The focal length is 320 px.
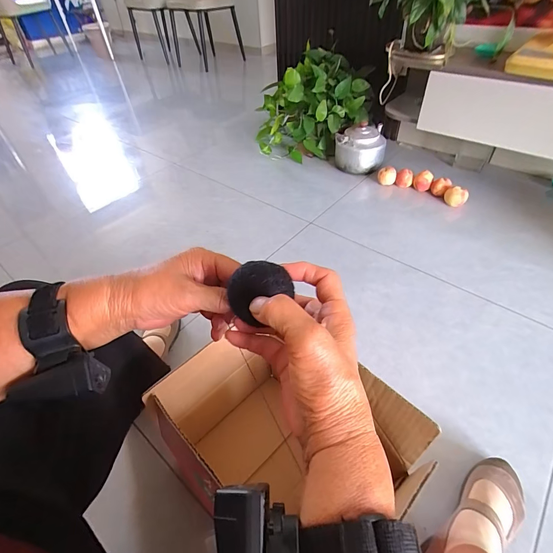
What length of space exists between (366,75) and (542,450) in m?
1.554

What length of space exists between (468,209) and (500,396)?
0.731 m

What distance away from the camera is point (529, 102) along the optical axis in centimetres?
102.0

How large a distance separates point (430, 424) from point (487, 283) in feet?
2.221

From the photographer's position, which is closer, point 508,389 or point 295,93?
point 508,389

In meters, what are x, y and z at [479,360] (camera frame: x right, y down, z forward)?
(0.475, 0.197, 0.753)

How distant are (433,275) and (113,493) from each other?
3.095 feet

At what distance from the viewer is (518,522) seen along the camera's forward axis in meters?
0.512

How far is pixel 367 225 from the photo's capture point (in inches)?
44.29

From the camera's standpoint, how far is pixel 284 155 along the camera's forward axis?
1.545 meters

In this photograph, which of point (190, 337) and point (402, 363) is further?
point (190, 337)

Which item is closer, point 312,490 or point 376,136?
point 312,490

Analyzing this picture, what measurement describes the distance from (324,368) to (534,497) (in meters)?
0.639

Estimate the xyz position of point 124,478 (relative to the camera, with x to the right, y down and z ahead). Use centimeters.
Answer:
(-29.2, 39.0, 62.0)

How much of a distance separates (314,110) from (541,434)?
1319 mm

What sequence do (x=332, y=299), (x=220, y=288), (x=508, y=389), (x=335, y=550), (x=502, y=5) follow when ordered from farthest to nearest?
(x=502, y=5), (x=508, y=389), (x=220, y=288), (x=332, y=299), (x=335, y=550)

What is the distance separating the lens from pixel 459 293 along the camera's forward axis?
35.65 inches

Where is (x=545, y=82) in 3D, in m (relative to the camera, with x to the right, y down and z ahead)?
(0.796, -0.574, 0.952)

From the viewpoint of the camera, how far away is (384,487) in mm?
179

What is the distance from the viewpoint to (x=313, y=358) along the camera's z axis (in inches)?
7.93

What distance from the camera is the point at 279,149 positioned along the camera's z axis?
61.18 inches

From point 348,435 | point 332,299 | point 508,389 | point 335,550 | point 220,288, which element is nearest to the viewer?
point 335,550

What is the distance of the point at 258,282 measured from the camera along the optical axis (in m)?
0.247
